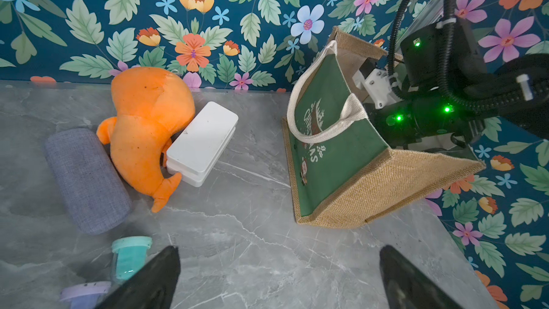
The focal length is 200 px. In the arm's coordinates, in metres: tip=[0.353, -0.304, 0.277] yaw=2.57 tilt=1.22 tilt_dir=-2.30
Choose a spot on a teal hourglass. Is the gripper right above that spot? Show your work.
Teal hourglass: at (129, 257)
Where the gripper would land: (209, 306)
Offset right in the image ~ -0.111 m
Offset up in the image ~ 0.041 m
Image right, in the arm's axes = (cos(yaw), sin(yaw)) = (cos(2.57), sin(2.57)) = (-0.841, 0.541)
Image up, in the arm's axes = (-sin(yaw), cos(yaw)) = (-0.541, -0.841)
Move = offset right * image right + offset up * image up = -0.111 * (-0.841, 0.541) + 0.041 * (-0.541, -0.841) = (0.071, -0.095) m
New position = tip + move = (0.353, -0.304) + (0.071, -0.095) = (0.424, -0.399) m
Distance to move = sqrt(0.071**2 + (-0.095)**2) = 0.119 m
Lined up (within 0.02 m)? 0.119 >= 0.02, so no
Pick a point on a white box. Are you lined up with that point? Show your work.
White box: at (202, 140)
Where the gripper would land: (209, 306)
Offset right in the image ~ -0.067 m
Offset up in the image ~ 0.206 m
Image right, in the arm's axes = (cos(yaw), sin(yaw)) = (cos(2.57), sin(2.57)) = (-0.841, 0.541)
Image up, in the arm's axes = (-sin(yaw), cos(yaw)) = (-0.541, -0.841)
Move = offset right * image right + offset up * image up = -0.067 * (-0.841, 0.541) + 0.206 * (-0.541, -0.841) = (-0.055, -0.209) m
New position = tip + move = (0.353, -0.304) + (-0.055, -0.209) = (0.298, -0.513) m
Distance to move = sqrt((-0.055)**2 + (-0.209)**2) = 0.216 m
Lined up (within 0.02 m)? 0.216 >= 0.02, so no
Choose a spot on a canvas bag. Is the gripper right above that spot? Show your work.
Canvas bag: at (379, 187)
Where the gripper would land: (209, 306)
Offset right in the image ~ 0.191 m
Offset up in the image ~ 0.121 m
Image right, in the arm's axes = (cos(yaw), sin(yaw)) = (cos(2.57), sin(2.57)) = (-0.841, 0.541)
Image up, in the arm's axes = (-sin(yaw), cos(yaw)) = (-0.541, -0.841)
Move = offset right * image right + offset up * image up = 0.191 * (-0.841, 0.541) + 0.121 * (-0.541, -0.841) = (-0.226, 0.002) m
New position = tip + move = (0.353, -0.304) + (-0.226, 0.002) = (0.127, -0.302) m
Distance to move = sqrt((-0.226)**2 + 0.002**2) = 0.226 m
Lined up (within 0.02 m)? 0.226 >= 0.02, so no
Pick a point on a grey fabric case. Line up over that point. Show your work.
Grey fabric case: at (85, 177)
Where the gripper would land: (209, 306)
Offset right in the image ~ -0.193 m
Offset up in the image ~ 0.119 m
Image right, in the arm's axes = (cos(yaw), sin(yaw)) = (cos(2.57), sin(2.57)) = (-0.841, 0.541)
Image up, in the arm's axes = (-sin(yaw), cos(yaw)) = (-0.541, -0.841)
Move = offset right * image right + offset up * image up = -0.193 * (-0.841, 0.541) + 0.119 * (-0.541, -0.841) = (0.098, -0.204) m
New position = tip + move = (0.353, -0.304) + (0.098, -0.204) = (0.451, -0.508) m
Distance to move = sqrt(0.098**2 + (-0.204)**2) = 0.226 m
Lined up to begin with (within 0.02 m)? 0.226 >= 0.02, so no
